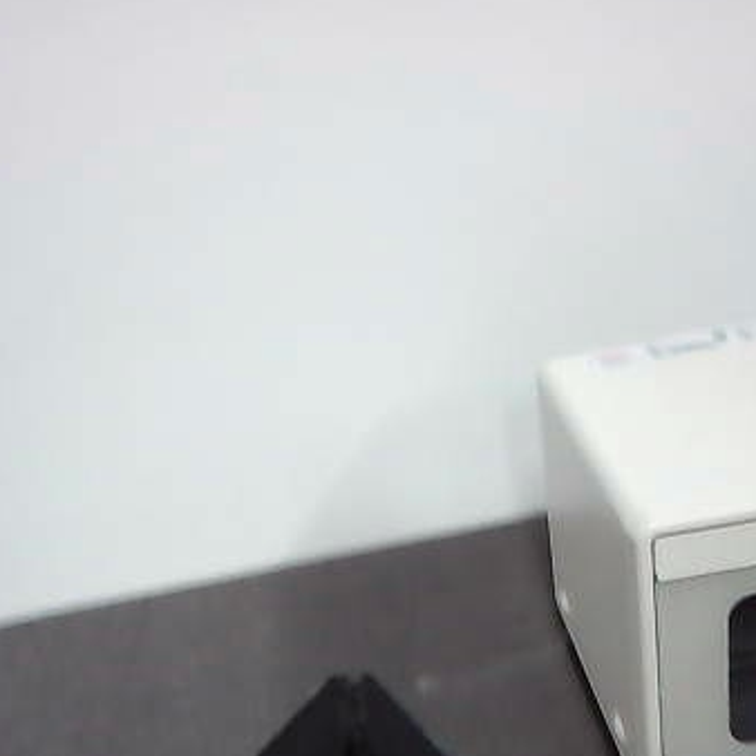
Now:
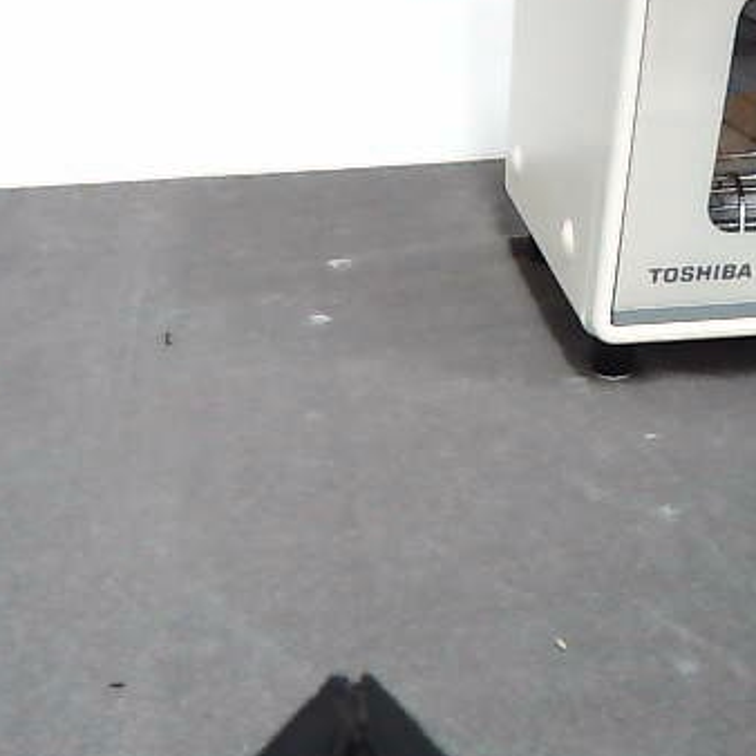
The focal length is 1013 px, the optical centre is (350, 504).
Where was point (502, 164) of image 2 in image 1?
[548, 529]
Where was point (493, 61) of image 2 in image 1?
[529, 444]
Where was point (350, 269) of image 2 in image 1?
[436, 693]
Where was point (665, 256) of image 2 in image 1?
out of view
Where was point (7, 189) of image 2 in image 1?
[134, 600]
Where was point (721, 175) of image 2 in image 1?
[736, 709]
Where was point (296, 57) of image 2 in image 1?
[363, 466]
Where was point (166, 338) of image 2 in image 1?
out of view
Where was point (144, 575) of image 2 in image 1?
out of view
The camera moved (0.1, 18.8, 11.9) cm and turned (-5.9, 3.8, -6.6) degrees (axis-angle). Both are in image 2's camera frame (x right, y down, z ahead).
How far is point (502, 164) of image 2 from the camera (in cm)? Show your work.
In image 1: (548, 529)
Lens distortion: small
With the camera's turn undone = (548, 529) rotated by (5.9, -3.8, 6.6) degrees = (481, 444)
Disparity in y = 444 − 164 = 280 px
Pixels from centre = 444 − 504 = -60 px
Depth = (focal length × move down − pixels from centre × move ahead) / disparity = (1013 × 18.8 − (-60) × 11.9) / 280 = (19044.4 − (-714)) / 280 = 19758.4 / 280 = 70.6 cm
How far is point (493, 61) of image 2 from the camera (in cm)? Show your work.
In image 1: (529, 444)
Lens distortion: small
With the camera's turn undone = (529, 444) rotated by (5.9, -3.8, 6.6) degrees = (474, 357)
Disparity in y = 357 − 61 = 296 px
Pixels from centre = 357 − 504 = -147 px
Depth = (focal length × move down − pixels from centre × move ahead) / disparity = (1013 × 18.8 − (-147) × 11.9) / 296 = (19044.4 − (-1749.3)) / 296 = 20793.7 / 296 = 70.2 cm
